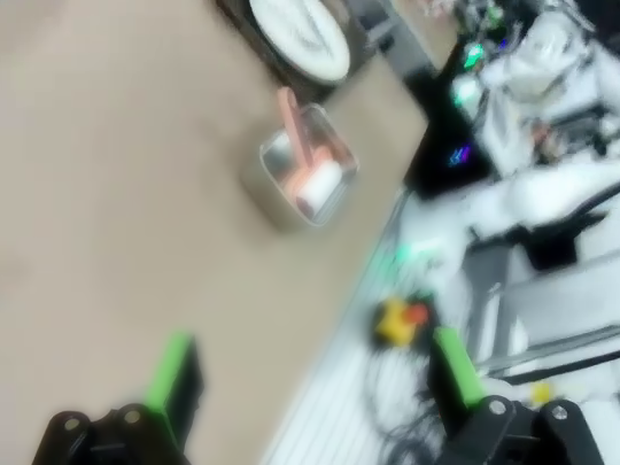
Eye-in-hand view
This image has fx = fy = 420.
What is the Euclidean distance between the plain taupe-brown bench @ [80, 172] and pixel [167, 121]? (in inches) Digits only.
5.2
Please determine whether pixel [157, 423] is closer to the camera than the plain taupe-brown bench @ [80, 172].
yes
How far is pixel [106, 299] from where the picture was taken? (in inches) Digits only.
14.0
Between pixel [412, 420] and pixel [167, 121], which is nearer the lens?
pixel [167, 121]
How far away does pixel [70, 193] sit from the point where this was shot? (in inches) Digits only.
14.1
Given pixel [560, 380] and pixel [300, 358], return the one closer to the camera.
pixel [300, 358]
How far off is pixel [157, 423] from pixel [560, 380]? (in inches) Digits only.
75.8
